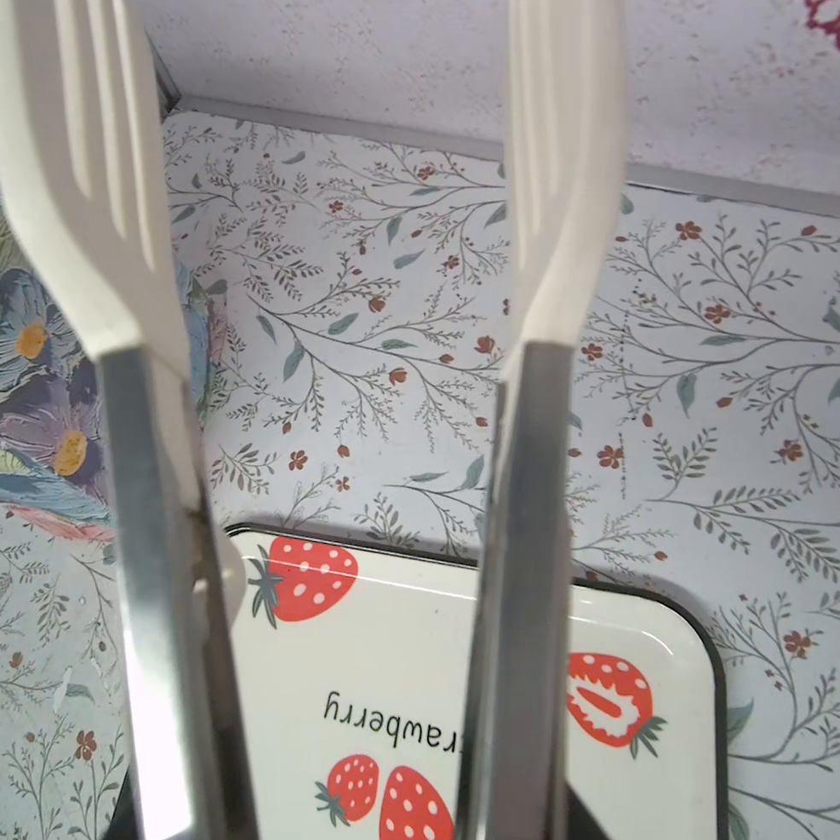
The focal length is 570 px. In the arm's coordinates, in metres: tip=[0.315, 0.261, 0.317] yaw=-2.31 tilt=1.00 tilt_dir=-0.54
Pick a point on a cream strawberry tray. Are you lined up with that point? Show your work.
Cream strawberry tray: pixel (353, 623)
Where the gripper would land if it went straight down: (496, 764)
Error right in the picture ≈ -0.087 m
Error up in the picture ≈ 0.082 m
Picture right, in the arm's axes = (cos(yaw), sin(yaw)) = (cos(-2.31), sin(-2.31)) = (-0.674, -0.739)
Picture up, in the arm's axes = (-sin(yaw), cos(yaw)) = (0.739, -0.674)
Move = error right · picture right + error up · picture up = -0.087 · (-0.674, -0.739) + 0.082 · (0.739, -0.674) = (0.119, 0.009) m
Goal = tip + move = (0.315, 0.261) + (0.119, 0.009) = (0.434, 0.270) m
Distance to move = √(0.119² + 0.009²) = 0.119 m
Lined up (within 0.02 m)? 0.119 ≥ 0.02, so no
